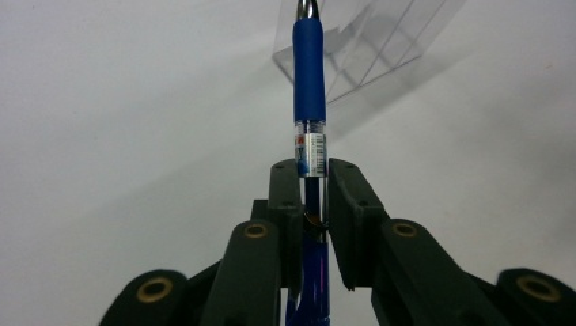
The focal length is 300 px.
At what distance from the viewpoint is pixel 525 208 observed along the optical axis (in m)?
0.210

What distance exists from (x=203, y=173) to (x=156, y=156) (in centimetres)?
3.0

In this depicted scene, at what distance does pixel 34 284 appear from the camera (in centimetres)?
14.2

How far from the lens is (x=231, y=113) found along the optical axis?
0.201 meters

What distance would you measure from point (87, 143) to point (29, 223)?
51 millimetres

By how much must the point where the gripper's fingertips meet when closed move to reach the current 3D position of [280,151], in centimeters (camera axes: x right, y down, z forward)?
(-1.4, -1.5, 8.2)

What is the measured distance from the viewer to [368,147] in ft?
0.687

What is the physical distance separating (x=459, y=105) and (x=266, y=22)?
0.174m

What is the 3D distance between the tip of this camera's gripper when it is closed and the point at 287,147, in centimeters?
8.7

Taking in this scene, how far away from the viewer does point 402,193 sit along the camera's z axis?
19.8cm

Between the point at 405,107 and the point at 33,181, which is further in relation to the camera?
the point at 405,107

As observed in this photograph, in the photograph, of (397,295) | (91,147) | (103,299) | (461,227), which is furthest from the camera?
(461,227)

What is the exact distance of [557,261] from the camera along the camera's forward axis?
0.197 meters

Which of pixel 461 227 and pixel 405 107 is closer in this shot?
pixel 461 227

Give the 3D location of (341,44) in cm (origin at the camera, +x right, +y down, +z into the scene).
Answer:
(3.0, -6.6, 16.3)

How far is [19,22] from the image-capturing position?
20.2 centimetres

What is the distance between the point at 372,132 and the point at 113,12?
213 millimetres

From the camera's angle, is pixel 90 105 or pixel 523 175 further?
pixel 523 175

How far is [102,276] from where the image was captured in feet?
0.487

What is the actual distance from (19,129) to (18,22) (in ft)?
0.287

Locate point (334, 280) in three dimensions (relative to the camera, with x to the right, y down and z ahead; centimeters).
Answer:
(2.7, 6.7, 16.8)

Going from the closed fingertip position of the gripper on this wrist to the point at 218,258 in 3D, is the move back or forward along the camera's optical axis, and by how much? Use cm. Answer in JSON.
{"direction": "forward", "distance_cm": 4.8}

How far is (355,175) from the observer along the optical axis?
8.9cm

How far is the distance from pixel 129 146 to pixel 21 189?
5.8 centimetres

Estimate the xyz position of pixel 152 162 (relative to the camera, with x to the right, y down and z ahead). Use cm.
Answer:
(-8.2, -0.1, 17.7)

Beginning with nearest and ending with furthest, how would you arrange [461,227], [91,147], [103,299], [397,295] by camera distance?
[397,295], [103,299], [91,147], [461,227]

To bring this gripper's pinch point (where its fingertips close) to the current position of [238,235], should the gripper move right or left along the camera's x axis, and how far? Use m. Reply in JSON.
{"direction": "left", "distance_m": 0.021}
